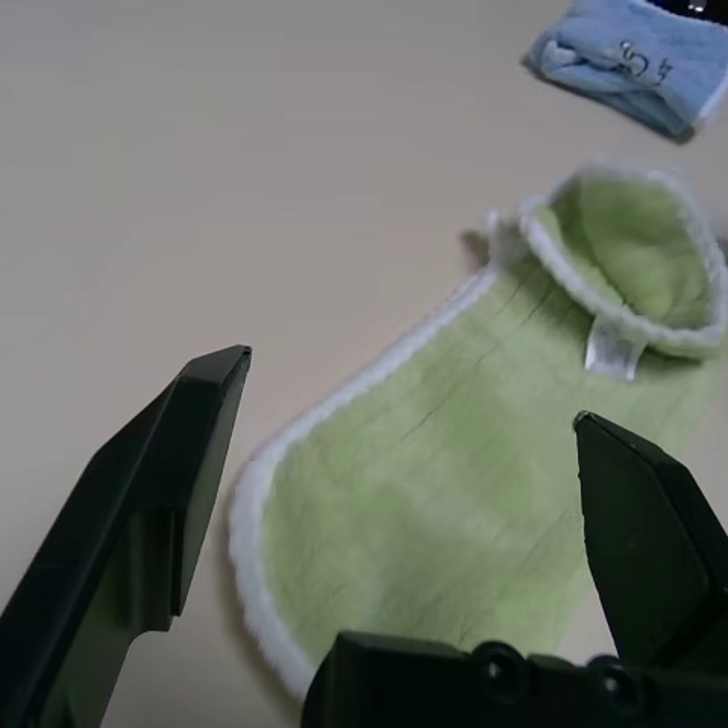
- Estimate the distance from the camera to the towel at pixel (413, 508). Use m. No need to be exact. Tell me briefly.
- Depth: 0.21m.
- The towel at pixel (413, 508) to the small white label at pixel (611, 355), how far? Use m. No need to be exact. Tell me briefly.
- I get 0.13m.
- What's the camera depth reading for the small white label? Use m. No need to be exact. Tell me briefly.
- 0.27m or so.
